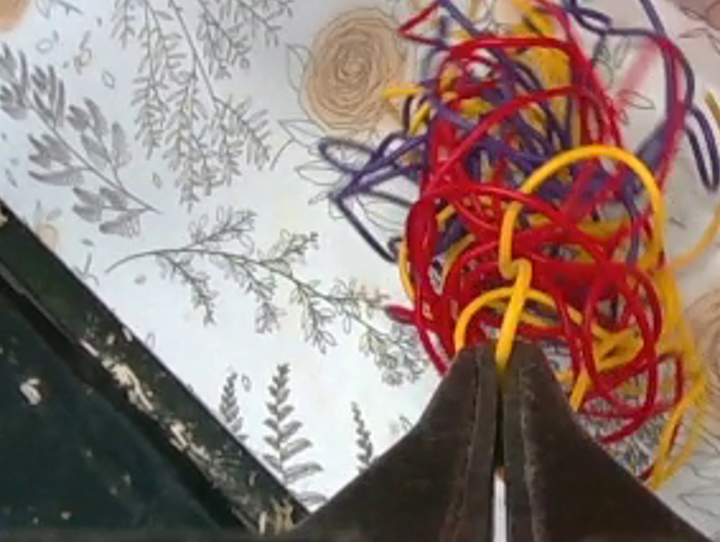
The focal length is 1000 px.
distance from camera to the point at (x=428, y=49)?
About 29.3 centimeters
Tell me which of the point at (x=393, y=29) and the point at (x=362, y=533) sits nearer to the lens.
The point at (x=362, y=533)
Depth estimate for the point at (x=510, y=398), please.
About 11.8 centimeters
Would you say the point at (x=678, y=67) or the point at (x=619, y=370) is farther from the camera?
The point at (x=678, y=67)
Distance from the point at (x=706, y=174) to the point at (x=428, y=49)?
About 9.4 centimeters
